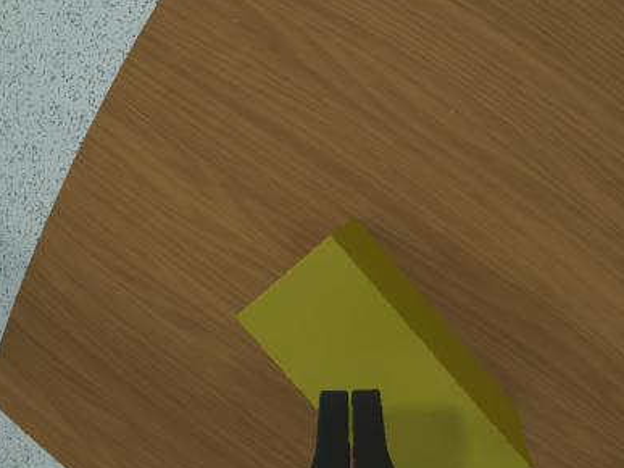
distance from point <378, 267> to the block @ <402, 354> is roughly 1.3 in
Measured from the camera, the block @ <402, 354> is 6.4 in away.
Straight-line distance, point <255, 355> to point <141, 268>: 2.4 in.
